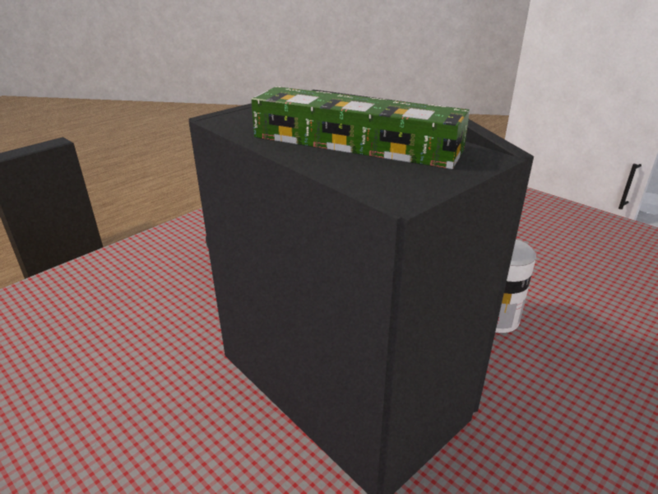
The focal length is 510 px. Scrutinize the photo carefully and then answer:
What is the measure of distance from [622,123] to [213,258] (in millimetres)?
1165

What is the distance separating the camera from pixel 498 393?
0.627m

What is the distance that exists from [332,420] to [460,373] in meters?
0.136

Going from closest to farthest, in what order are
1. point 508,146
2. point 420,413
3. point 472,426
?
point 508,146, point 420,413, point 472,426

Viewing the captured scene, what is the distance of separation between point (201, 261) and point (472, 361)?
1.708 ft

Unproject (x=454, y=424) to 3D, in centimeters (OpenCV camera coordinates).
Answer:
(13.7, 19.4, 55.8)

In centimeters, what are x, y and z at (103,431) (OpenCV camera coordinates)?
(-25.8, 21.0, 58.3)

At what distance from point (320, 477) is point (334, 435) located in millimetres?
50

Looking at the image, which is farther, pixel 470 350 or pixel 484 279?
pixel 470 350

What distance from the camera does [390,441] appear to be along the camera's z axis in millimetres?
459

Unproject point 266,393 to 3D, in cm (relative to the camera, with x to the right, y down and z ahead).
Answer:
(-7.5, 17.7, 62.0)

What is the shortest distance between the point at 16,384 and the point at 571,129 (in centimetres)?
139.5

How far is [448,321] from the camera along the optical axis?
0.442m

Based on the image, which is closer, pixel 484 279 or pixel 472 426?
pixel 484 279

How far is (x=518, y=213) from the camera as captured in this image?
1.505 ft

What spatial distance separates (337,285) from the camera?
0.419m

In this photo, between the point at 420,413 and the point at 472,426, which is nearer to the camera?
the point at 420,413

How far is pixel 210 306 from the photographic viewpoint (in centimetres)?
77.3

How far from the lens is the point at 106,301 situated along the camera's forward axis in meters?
0.785

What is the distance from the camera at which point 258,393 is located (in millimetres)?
628

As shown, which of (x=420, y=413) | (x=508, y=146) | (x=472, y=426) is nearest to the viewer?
(x=508, y=146)

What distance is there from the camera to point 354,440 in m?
0.495

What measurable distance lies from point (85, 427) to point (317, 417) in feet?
0.899
